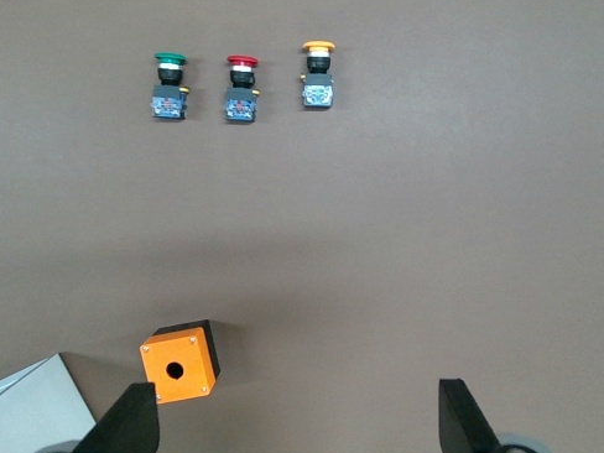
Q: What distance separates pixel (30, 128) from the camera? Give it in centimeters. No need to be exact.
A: 63 centimeters
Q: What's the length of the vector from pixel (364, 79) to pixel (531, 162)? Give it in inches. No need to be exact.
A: 10 inches
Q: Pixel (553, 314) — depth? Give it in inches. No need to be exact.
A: 25 inches
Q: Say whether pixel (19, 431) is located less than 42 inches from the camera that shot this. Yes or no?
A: Yes
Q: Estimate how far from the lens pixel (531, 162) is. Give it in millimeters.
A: 603 millimeters
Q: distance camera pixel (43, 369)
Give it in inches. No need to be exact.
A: 25 inches
